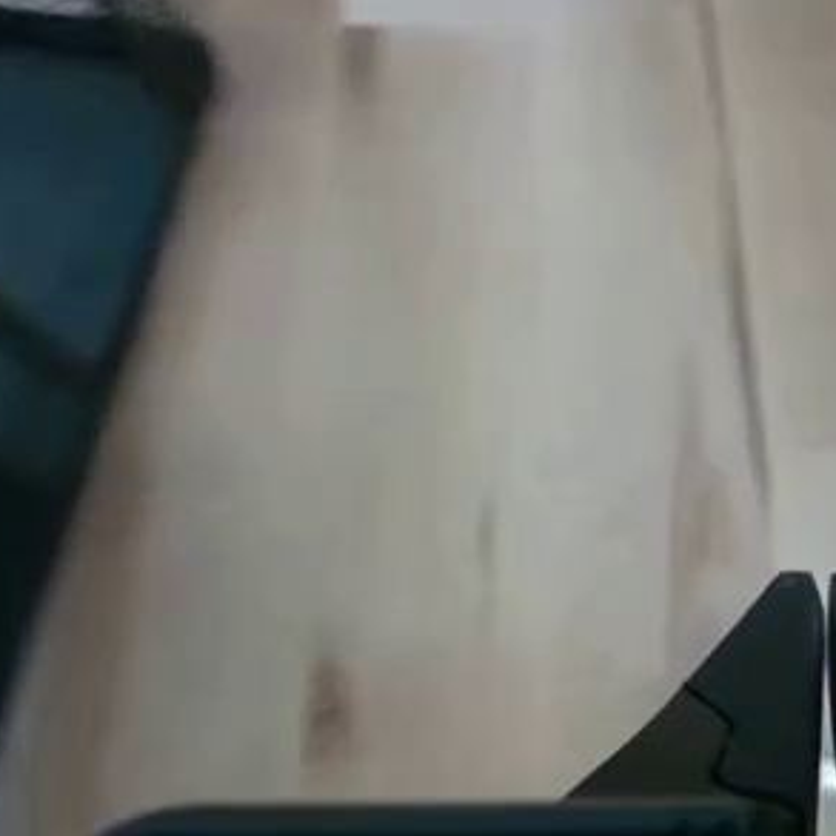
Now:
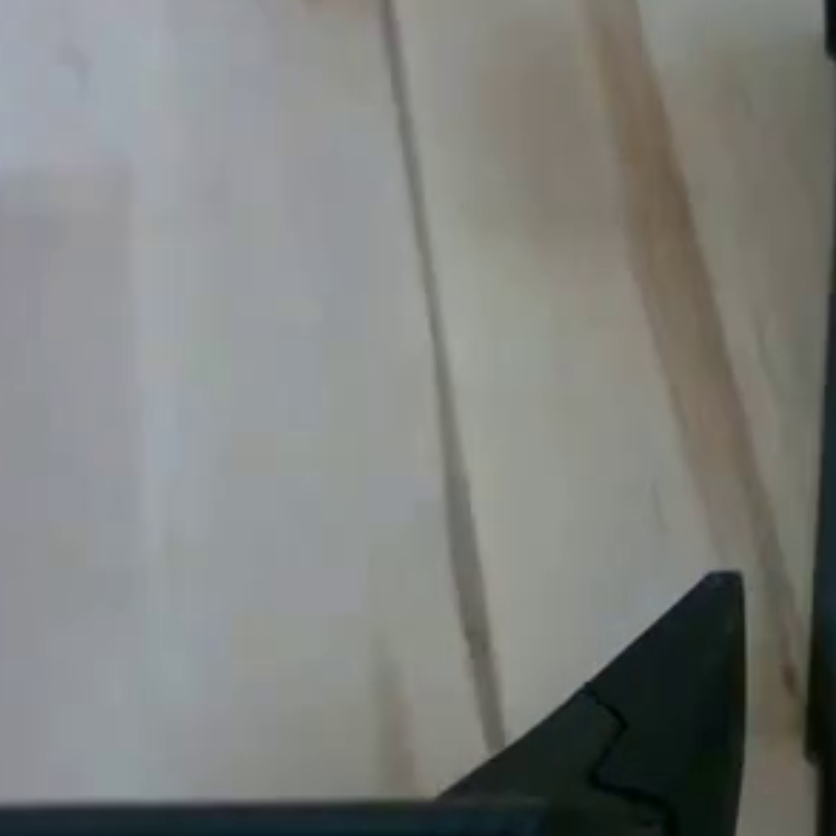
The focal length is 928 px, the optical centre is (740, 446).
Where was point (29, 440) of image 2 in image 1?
[471, 190]
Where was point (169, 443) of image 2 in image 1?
[555, 203]
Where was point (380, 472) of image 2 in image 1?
[686, 238]
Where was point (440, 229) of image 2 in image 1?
[729, 90]
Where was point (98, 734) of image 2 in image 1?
[514, 365]
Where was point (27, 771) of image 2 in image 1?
[474, 378]
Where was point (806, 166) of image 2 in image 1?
out of view
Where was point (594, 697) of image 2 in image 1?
on the gripper
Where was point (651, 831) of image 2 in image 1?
on the gripper
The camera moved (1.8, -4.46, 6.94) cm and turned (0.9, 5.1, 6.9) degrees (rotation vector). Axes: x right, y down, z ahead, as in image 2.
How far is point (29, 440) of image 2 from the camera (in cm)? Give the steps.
In image 1: (471, 190)
Lens distortion: too large to triangulate
Depth by eye: about 13.2 cm
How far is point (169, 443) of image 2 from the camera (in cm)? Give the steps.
In image 1: (555, 203)
Lens distortion: small
Without the rotation = (555, 203) rotated by (-0.9, -5.1, -6.9) degrees = (441, 242)
Disparity in x = 441 - 169 = 272 px
Pixels from centre = 441 - 740 = -299 px
Depth = (focal length * move right - pixels from centre * move ahead) / disparity = (928 * 1.8 - (-299) * 6.94) / 272 = (1670.4 - (-2075.06)) / 272 = 3745.46 / 272 = 13.8 cm
